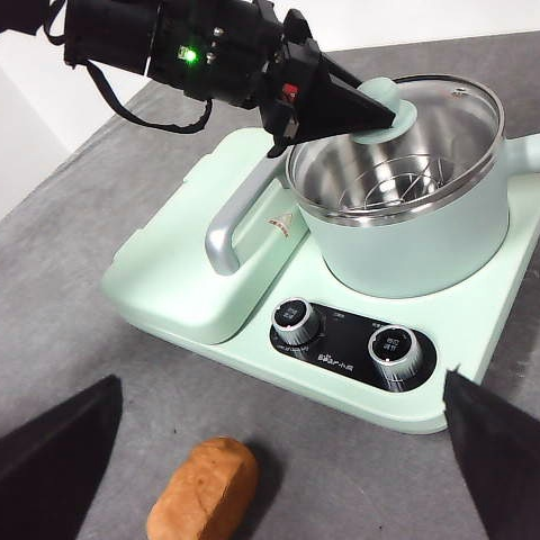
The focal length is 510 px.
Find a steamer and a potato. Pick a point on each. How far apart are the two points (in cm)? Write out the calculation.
Steamer: pixel (410, 242), depth ≈ 34.1 cm
Potato: pixel (204, 491), depth ≈ 35.0 cm
Offset in the image plane ≈ 22.0 cm
Depth offset = 35.0 - 34.1 = 0.9 cm
Straight-line distance = √(offset in the image plane² + depth offset²) = √(22.0² + 0.9²) = 22.0 cm
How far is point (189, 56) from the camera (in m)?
0.299
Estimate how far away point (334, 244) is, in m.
0.376
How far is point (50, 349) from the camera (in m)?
0.597
